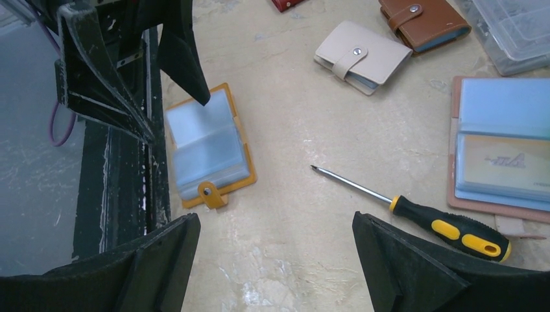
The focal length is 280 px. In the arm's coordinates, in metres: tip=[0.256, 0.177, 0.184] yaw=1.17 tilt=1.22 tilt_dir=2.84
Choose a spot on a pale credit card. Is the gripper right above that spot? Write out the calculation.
Pale credit card: at (506, 162)
Going straight down, the gripper lands at: (319, 244)
Error right in the picture ~ 0.191 m
Error up in the picture ~ 0.071 m
Picture right, in the arm's axes = (cos(yaw), sin(yaw)) = (cos(1.17), sin(1.17)) = (0.390, 0.921)
Picture up, in the arm's axes = (-sin(yaw), cos(yaw)) = (-0.921, 0.390)
Move = error right * picture right + error up * picture up = 0.191 * (0.390, 0.921) + 0.071 * (-0.921, 0.390) = (0.009, 0.204) m
Goal = tip + move = (0.256, 0.177) + (0.009, 0.204) = (0.265, 0.381) m
Distance to move = sqrt(0.009**2 + 0.204**2) = 0.204 m
Lined up (within 0.02 m)? 0.204 >= 0.02, so no
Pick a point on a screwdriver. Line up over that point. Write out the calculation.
Screwdriver: at (463, 232)
Going straight down, the gripper lands at: (319, 244)
Error right in the picture ~ 0.133 m
Error up in the picture ~ 0.003 m
Picture right, in the arm's axes = (cos(yaw), sin(yaw)) = (cos(1.17), sin(1.17)) = (0.390, 0.921)
Picture up, in the arm's axes = (-sin(yaw), cos(yaw)) = (-0.921, 0.390)
Move = error right * picture right + error up * picture up = 0.133 * (0.390, 0.921) + 0.003 * (-0.921, 0.390) = (0.049, 0.124) m
Goal = tip + move = (0.256, 0.177) + (0.049, 0.124) = (0.305, 0.301) m
Distance to move = sqrt(0.049**2 + 0.124**2) = 0.133 m
Already lined up (within 0.02 m)? 0.133 >= 0.02, so no
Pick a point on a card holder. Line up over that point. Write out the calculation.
Card holder: at (363, 56)
Going straight down, the gripper lands at: (319, 244)
Error right in the picture ~ 0.071 m
Error up in the picture ~ 0.223 m
Picture right, in the arm's axes = (cos(yaw), sin(yaw)) = (cos(1.17), sin(1.17)) = (0.390, 0.921)
Picture up, in the arm's axes = (-sin(yaw), cos(yaw)) = (-0.921, 0.390)
Move = error right * picture right + error up * picture up = 0.071 * (0.390, 0.921) + 0.223 * (-0.921, 0.390) = (-0.178, 0.152) m
Goal = tip + move = (0.256, 0.177) + (-0.178, 0.152) = (0.078, 0.329) m
Distance to move = sqrt((-0.178)**2 + 0.152**2) = 0.234 m
Already lined up (within 0.02 m)? 0.234 >= 0.02, so no
